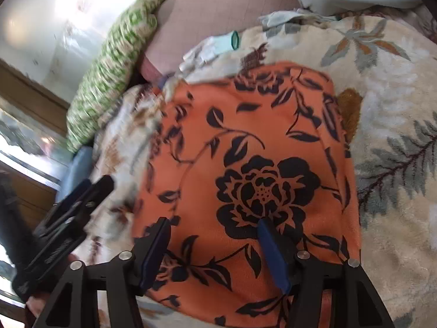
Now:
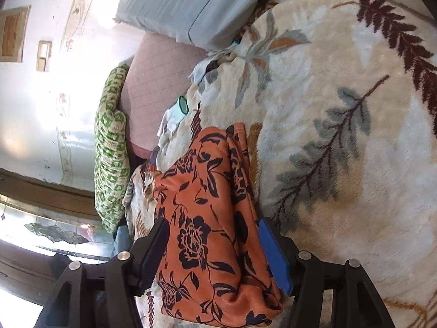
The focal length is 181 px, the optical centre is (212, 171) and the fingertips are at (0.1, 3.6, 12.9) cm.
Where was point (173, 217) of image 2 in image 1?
[211, 146]
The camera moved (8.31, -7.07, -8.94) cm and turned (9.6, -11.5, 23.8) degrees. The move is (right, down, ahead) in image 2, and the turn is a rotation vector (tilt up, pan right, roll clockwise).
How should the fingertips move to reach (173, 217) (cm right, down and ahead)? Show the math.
Same point in image 1: (211, 146)
Lens distortion: small
Corrected for the turn = (211, 146) rotated by (-9.6, 11.5, -23.8) degrees = (243, 171)
Parallax in x = 243 - 173 = 70 px
Pixels from centre = 243 - 212 = 31 px
Depth = (focal length * move right - pixels from centre * move ahead) / parallax = (181 * 8.31 - 31 * (-8.94)) / 70 = (1504.11 - (-277.14)) / 70 = 1781.25 / 70 = 25.4 cm
Right of the camera ~ -5.7 cm
Down from the camera ~ 6.8 cm
Offset = (right, down, depth) - fingertips = (-5.7, 6.8, 25.4) - (0.1, 3.6, 12.9) = (-5.8, 3.2, 12.5) cm
If I closed now, would that point be between the fingertips? no
